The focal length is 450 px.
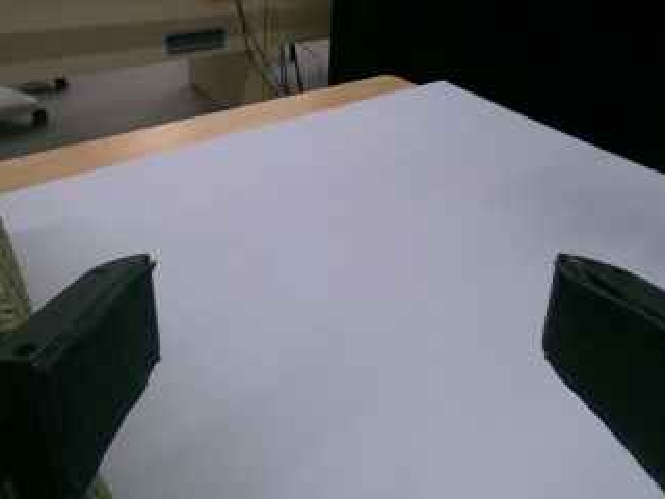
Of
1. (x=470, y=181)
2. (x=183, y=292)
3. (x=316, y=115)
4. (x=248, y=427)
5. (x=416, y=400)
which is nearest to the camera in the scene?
(x=248, y=427)

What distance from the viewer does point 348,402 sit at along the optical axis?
10.19 inches

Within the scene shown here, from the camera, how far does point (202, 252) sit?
0.340 meters

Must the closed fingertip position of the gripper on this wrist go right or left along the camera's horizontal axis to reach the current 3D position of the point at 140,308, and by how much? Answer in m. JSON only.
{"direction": "left", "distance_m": 0.040}

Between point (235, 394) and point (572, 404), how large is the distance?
0.200 meters

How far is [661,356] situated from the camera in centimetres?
7.2

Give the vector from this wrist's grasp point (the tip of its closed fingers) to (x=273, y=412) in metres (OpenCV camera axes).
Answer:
(-0.035, 0.083, 0.133)

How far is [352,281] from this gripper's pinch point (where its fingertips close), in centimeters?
22.3

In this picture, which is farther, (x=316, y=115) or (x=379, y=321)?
(x=316, y=115)

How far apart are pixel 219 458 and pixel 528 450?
0.547 ft

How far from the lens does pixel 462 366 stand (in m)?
0.289

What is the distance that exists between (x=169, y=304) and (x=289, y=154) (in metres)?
0.230

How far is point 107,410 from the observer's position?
0.073 metres

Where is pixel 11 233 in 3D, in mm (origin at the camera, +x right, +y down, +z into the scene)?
(-243, -12, 325)

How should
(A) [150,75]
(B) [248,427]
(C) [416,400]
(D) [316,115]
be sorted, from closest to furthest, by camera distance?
(B) [248,427] < (C) [416,400] < (D) [316,115] < (A) [150,75]

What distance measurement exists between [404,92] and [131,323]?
0.628 meters

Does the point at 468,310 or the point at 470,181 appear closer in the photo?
the point at 468,310

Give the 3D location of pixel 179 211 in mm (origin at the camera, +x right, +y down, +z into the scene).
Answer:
(-130, -33, 375)

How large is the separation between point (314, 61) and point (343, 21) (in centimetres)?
76.4

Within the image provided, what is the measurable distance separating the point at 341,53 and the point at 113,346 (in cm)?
156.1

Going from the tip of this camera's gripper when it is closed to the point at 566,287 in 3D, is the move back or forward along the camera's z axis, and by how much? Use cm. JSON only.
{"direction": "back", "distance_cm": 2.4}

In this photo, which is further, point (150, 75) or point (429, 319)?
point (150, 75)

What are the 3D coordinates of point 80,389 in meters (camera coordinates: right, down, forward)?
(-0.038, 0.021, 0.065)

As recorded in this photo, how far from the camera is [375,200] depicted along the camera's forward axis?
0.424 m

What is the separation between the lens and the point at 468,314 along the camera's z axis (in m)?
0.326

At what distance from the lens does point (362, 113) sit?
57.6cm

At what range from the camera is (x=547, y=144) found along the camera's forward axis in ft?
1.853
